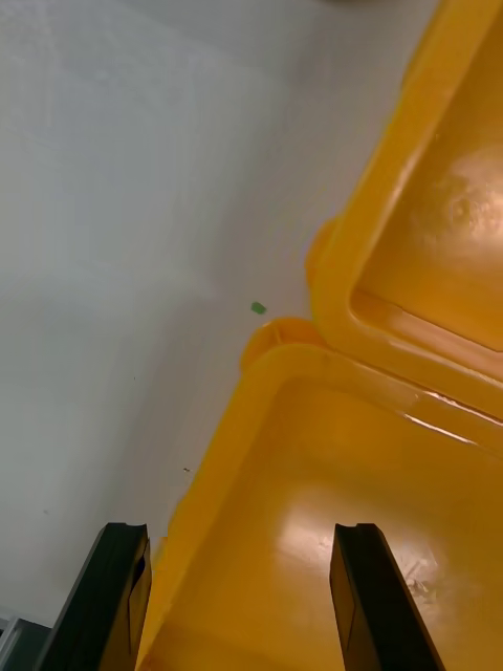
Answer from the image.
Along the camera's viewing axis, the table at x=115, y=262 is 21 cm out.
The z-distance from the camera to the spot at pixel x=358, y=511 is 26 cm.
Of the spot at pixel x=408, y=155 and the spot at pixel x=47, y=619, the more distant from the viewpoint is the spot at pixel x=47, y=619.
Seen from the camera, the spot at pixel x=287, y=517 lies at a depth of 26 cm.
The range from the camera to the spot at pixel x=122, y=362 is 23 cm.
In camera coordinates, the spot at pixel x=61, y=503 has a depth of 26 cm.
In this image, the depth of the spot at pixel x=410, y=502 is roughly 25 cm.
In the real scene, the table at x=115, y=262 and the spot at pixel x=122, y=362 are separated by 6 cm, point to point.
